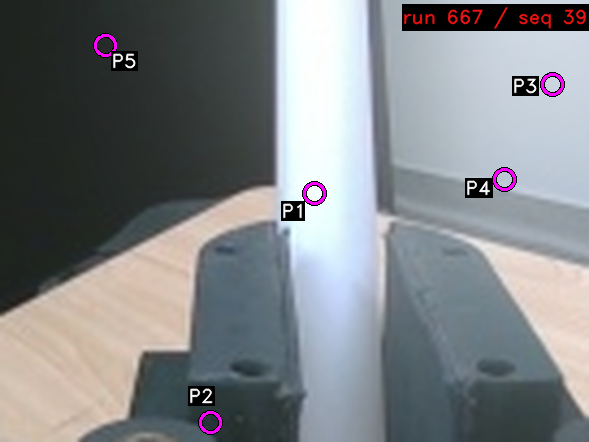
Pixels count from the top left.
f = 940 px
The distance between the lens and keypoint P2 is 7 centimeters.
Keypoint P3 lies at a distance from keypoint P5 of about 81 centimeters.
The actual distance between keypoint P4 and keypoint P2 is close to 185 centimeters.
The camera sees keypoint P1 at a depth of 9 centimeters.
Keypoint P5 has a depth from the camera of 171 centimeters.
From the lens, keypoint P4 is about 187 centimeters away.
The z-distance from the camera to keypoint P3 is 171 centimeters.
